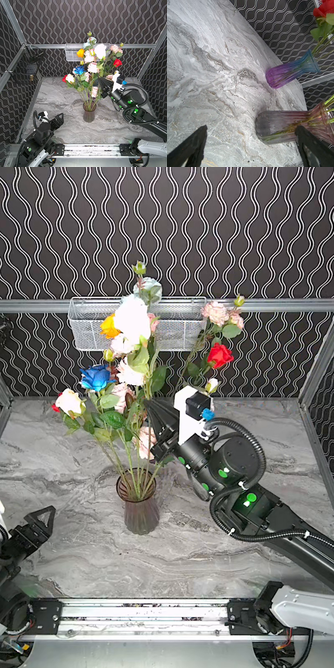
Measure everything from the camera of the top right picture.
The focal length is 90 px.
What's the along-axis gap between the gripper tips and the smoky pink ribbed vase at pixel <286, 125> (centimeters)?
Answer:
11.5 centimeters
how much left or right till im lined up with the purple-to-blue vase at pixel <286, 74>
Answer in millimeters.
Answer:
right: 161 millimeters
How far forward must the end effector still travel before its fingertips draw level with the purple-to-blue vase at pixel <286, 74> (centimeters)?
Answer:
33.9 centimeters
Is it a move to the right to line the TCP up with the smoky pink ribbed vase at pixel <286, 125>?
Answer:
yep
